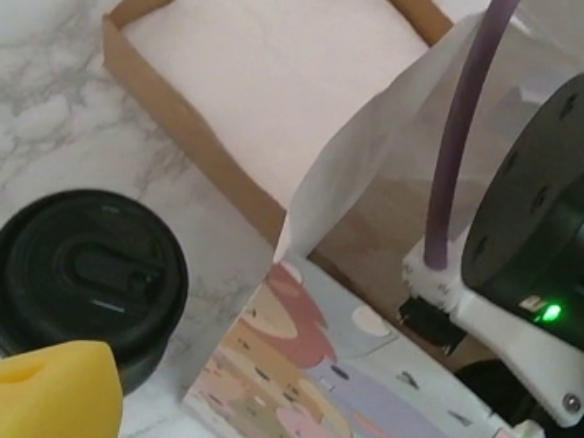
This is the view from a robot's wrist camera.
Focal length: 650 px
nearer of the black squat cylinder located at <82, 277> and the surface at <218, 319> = the black squat cylinder located at <82, 277>
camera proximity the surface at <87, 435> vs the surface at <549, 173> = the surface at <87, 435>
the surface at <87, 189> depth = 32.1 cm
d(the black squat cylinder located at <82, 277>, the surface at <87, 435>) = 21.6 cm
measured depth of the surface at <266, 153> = 43.3 cm
